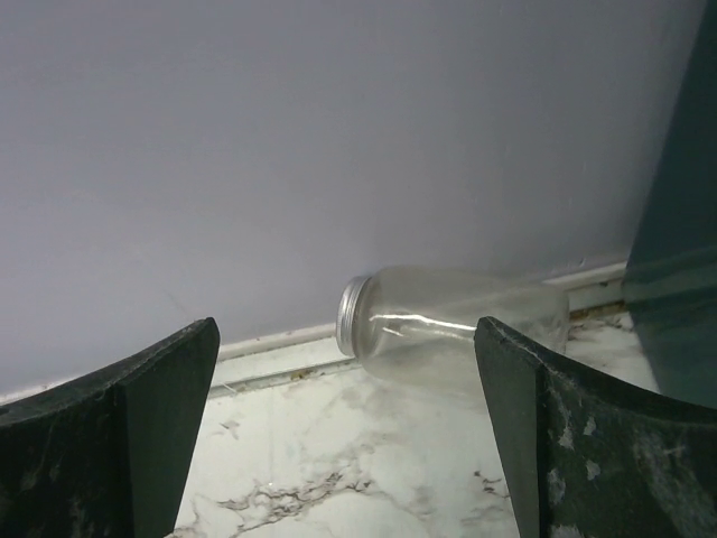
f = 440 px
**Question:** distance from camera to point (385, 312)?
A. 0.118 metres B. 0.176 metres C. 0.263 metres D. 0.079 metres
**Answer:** C

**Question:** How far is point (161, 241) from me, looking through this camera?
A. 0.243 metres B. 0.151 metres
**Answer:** A

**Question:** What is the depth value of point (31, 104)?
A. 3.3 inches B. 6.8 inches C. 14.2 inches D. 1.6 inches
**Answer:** B

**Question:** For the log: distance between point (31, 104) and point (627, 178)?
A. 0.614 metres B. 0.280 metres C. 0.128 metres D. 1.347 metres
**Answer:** B

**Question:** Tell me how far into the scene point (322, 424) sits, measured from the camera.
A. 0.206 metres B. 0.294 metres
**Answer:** B

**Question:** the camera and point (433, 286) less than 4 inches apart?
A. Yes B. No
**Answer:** B

